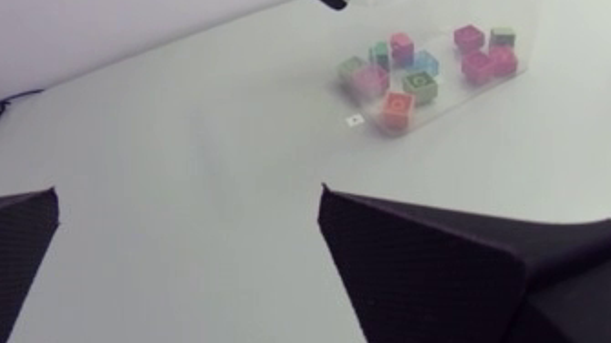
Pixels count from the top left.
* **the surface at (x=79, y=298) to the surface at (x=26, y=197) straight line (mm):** 327
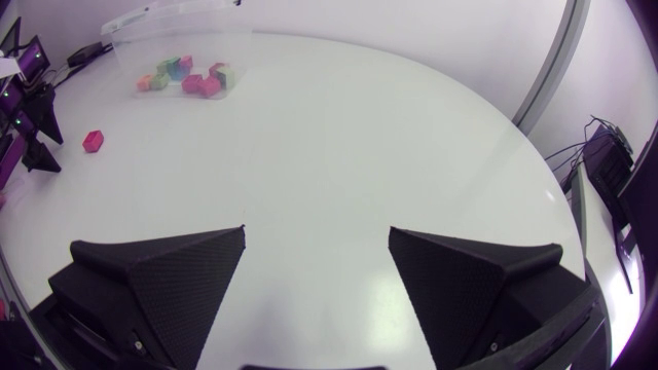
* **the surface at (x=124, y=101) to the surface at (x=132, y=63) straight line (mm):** 101
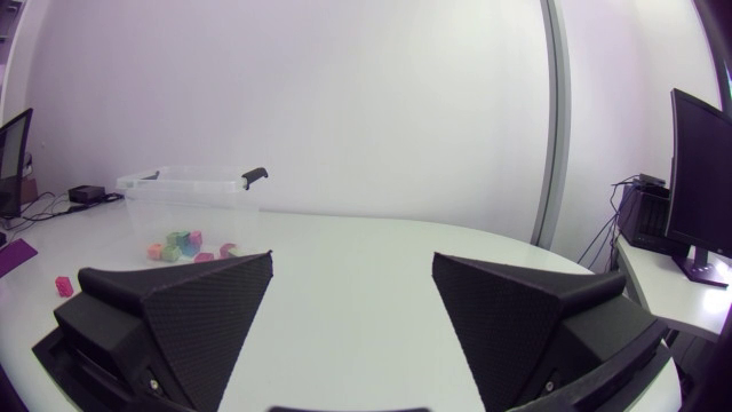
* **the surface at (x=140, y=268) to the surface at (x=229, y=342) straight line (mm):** 506
